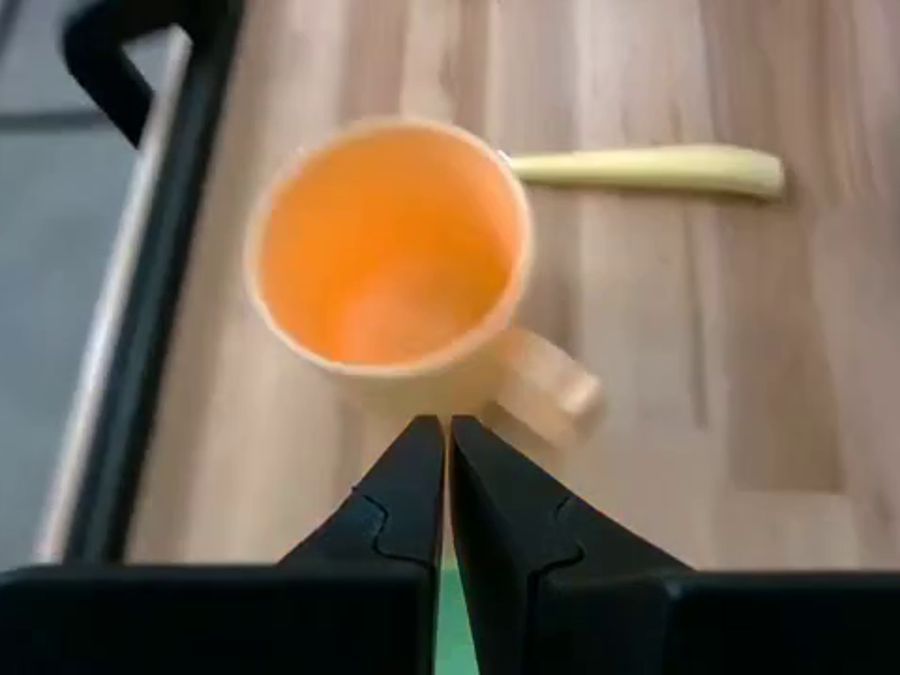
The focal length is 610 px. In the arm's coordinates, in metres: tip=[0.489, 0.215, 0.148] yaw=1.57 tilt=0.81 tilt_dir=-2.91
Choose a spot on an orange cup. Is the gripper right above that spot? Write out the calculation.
Orange cup: at (389, 240)
Spot straight below the gripper: (508, 539)
Error right in the picture ≈ -0.035 m
Error up in the picture ≈ 0.109 m
Picture right, in the arm's axes = (cos(yaw), sin(yaw)) = (cos(1.57), sin(1.57)) = (0.001, 1.000)
Picture up, in the arm's axes = (-sin(yaw), cos(yaw)) = (-1.000, 0.001)
Move = error right × picture right + error up × picture up = -0.035 × (0.001, 1.000) + 0.109 × (-1.000, 0.001) = (-0.109, -0.035) m
Goal = tip + move = (0.489, 0.215) + (-0.109, -0.035) = (0.380, 0.180) m
Distance to move = √((-0.109)² + (-0.035)²) = 0.114 m
Lined up (within 0.02 m)? 0.114 ≥ 0.02, so no
